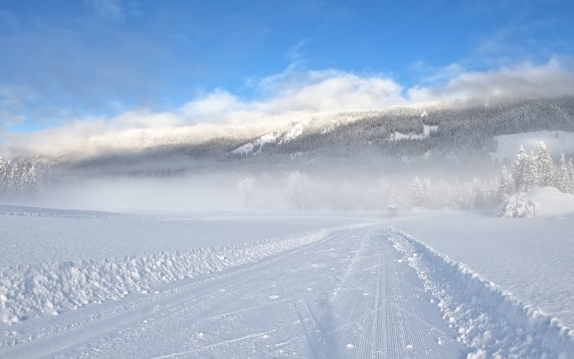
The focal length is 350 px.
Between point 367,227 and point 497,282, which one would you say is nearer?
point 497,282

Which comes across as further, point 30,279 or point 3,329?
point 30,279

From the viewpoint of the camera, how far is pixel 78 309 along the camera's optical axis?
8.36 metres

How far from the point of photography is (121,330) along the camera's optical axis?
23.0 feet

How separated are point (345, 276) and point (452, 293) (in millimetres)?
3466

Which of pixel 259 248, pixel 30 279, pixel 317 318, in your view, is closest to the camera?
pixel 317 318

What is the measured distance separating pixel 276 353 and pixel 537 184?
70793 mm

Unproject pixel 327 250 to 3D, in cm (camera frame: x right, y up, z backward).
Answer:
(225, -385, -1944)

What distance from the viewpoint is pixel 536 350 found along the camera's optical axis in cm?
545

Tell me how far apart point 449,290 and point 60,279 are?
10.5 m

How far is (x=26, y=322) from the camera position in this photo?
741cm

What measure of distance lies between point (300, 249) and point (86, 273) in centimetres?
1165

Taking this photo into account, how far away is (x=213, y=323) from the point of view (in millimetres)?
7310

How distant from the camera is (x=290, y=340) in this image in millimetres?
6328

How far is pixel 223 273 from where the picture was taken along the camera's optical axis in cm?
1278

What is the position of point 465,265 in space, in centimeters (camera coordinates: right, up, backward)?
(618, -297, -1221)

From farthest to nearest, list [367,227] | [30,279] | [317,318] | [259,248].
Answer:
[367,227] > [259,248] > [30,279] > [317,318]

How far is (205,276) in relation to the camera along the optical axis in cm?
1213

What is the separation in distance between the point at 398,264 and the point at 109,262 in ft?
35.7

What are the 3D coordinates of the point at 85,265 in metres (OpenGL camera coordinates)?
(-5.84, -2.48, -10.63)

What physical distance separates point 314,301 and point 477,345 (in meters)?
3.75

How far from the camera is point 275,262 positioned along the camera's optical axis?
49.4 ft

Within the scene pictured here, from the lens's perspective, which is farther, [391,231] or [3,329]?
[391,231]
